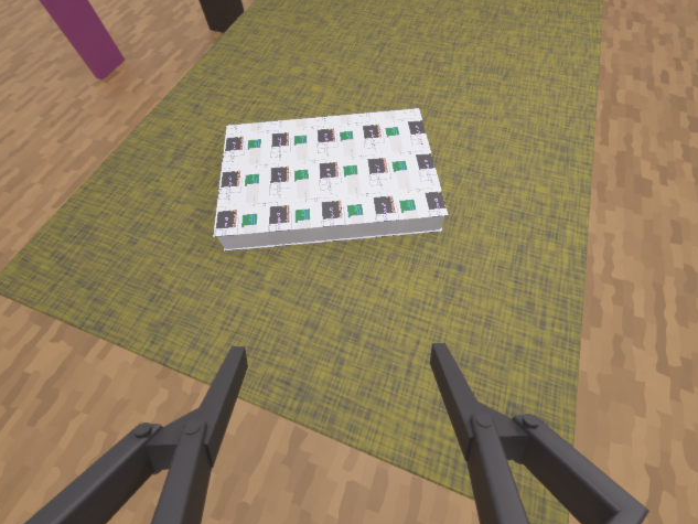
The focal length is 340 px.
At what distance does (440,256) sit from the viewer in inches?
14.56

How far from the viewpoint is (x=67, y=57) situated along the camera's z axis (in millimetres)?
2048

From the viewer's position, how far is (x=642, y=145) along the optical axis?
155.6 cm

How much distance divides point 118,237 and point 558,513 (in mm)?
506

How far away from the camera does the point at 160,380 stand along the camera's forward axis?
3.737ft

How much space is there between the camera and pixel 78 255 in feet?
1.27

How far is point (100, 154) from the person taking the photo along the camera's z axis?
5.414 feet

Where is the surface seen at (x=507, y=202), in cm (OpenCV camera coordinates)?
(18.8, -7.0, 40.1)

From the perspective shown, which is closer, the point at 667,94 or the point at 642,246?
the point at 642,246

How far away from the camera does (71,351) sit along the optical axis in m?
1.20

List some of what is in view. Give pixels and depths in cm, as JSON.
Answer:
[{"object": "book", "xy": [328, 181], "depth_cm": 38.5}]

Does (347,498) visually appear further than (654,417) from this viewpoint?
No

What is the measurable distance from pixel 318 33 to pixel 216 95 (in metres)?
0.21

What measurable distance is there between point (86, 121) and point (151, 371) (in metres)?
1.45

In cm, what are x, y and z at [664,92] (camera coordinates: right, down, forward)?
(160.1, -86.1, 171.8)

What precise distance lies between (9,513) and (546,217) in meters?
1.56

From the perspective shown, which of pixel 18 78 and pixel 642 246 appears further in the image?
pixel 18 78

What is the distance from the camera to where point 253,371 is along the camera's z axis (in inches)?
12.58
